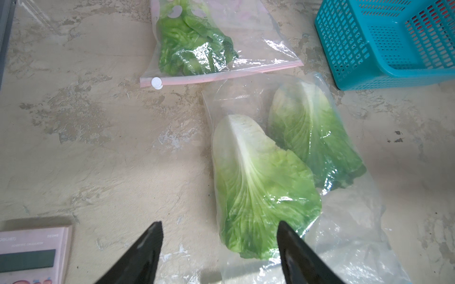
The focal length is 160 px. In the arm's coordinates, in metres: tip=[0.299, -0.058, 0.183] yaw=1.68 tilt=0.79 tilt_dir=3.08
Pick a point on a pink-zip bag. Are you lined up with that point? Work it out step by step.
Pink-zip bag: pixel (258, 49)
Spot straight below the gripper: (202, 205)
Offset right in the picture ≈ 0.085 m
Offset up in the picture ≈ 0.237 m
Picture right, in the arm's axes = (cos(yaw), sin(yaw)) = (cos(1.68), sin(1.68)) = (-0.109, 0.994)
Picture up, in the arm's axes = (-sin(yaw), cos(yaw)) = (-0.994, -0.109)
Move = offset right · picture right + offset up · picture up = 0.085 · (-0.109, 0.994) + 0.237 · (-0.994, -0.109) = (-0.245, 0.059) m
Target = tip + move = (0.299, -0.058) + (-0.245, 0.059) = (0.054, 0.001) m
Distance to move = √((-0.245)² + 0.059²) = 0.252 m
Lined up (within 0.02 m)? 0.252 ≥ 0.02, so no
